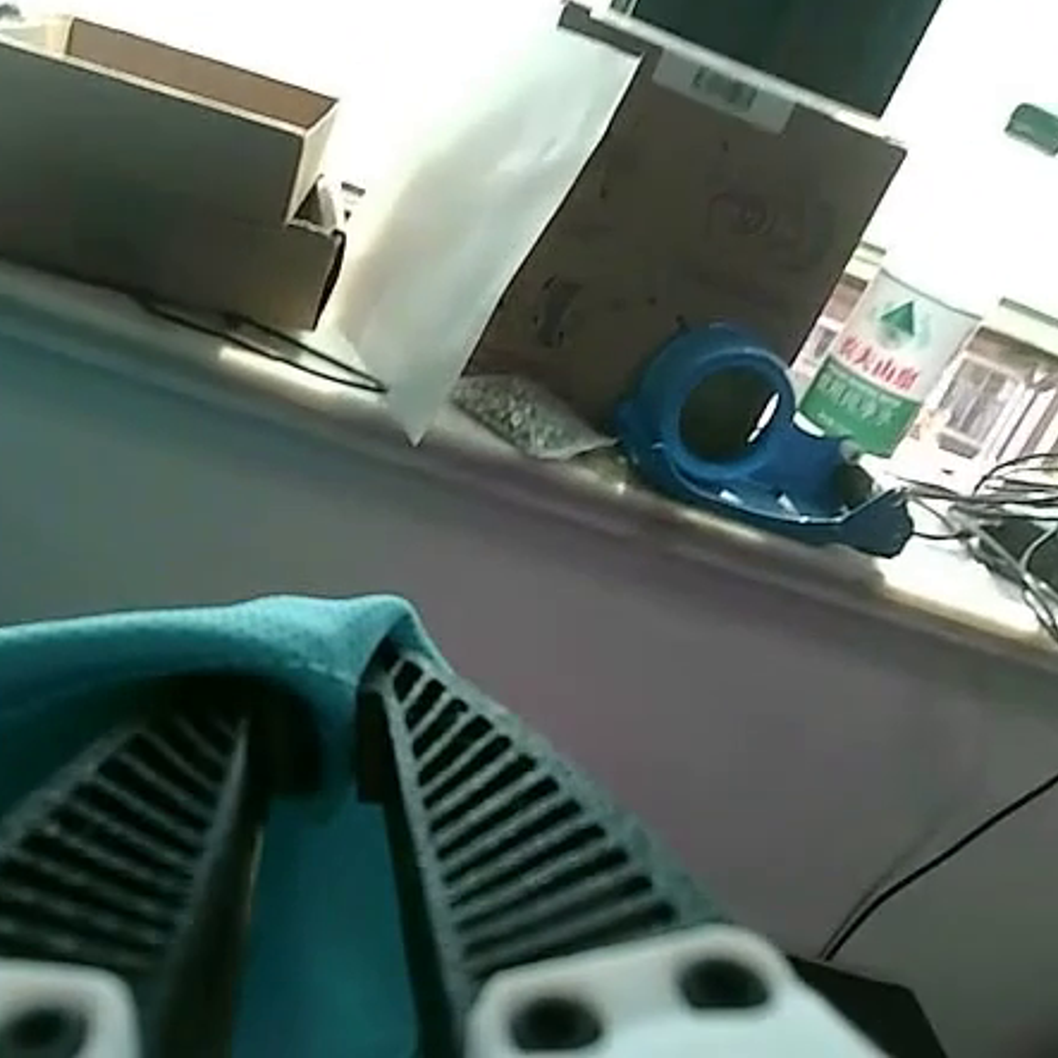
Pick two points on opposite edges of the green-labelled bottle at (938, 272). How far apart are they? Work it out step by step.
Physical size ~ 6.0 cm
Edge pixels: (893, 242), (990, 307)
Size in the image = sqrt((990 - 893)**2 + (307 - 242)**2) = 117 px
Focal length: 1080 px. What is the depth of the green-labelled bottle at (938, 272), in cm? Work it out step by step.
Depth = focal length * physical size / size in the image = 1080 * 6.0 / 117 = 55.4 cm
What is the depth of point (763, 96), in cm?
54.3
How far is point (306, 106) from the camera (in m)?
0.74
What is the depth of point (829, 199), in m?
0.57
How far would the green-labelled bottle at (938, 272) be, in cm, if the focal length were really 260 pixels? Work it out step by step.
Depth = focal length * physical size / size in the image = 260 * 6.0 / 117 = 13.3 cm
